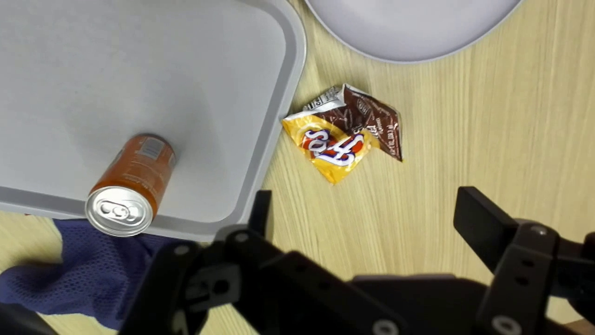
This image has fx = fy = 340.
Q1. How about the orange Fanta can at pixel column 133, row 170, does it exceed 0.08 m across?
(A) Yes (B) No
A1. B

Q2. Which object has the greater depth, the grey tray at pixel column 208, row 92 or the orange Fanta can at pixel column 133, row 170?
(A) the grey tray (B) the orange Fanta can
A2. A

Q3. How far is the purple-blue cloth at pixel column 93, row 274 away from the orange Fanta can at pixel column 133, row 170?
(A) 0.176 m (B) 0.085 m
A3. A

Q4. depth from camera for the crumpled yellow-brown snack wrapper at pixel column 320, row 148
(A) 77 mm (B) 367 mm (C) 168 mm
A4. B

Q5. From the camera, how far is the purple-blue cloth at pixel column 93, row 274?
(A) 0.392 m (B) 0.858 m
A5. A

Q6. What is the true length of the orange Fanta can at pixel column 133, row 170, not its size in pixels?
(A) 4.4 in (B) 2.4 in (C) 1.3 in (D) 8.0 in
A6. A

